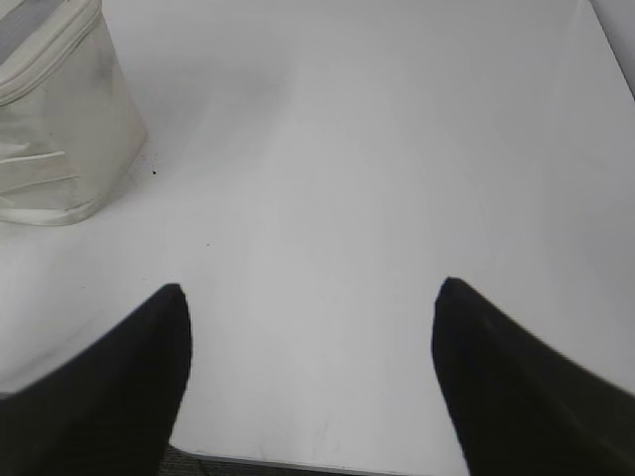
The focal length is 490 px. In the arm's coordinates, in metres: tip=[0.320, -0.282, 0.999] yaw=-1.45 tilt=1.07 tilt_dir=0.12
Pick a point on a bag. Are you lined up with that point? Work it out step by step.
Bag: pixel (56, 128)
Going straight down, the gripper lands: below the image
Gap right in the image ≈ -0.174 m
Gap up in the image ≈ 0.205 m
Image right, in the arm's axes = (cos(yaw), sin(yaw)) = (cos(-1.45), sin(-1.45)) = (0.121, -0.993)
Image up, in the arm's axes = (-sin(yaw), cos(yaw)) = (0.993, 0.121)
Move = gap right * image right + gap up * image up = -0.174 * (0.121, -0.993) + 0.205 * (0.993, 0.121) = (0.183, 0.198) m
New position = tip + move = (0.320, -0.282) + (0.183, 0.198) = (0.503, -0.084) m
Length of the move = sqrt(0.183^2 + 0.198^2) = 0.270 m
Lined up (within 0.02 m)? 0.270 >= 0.02, so no
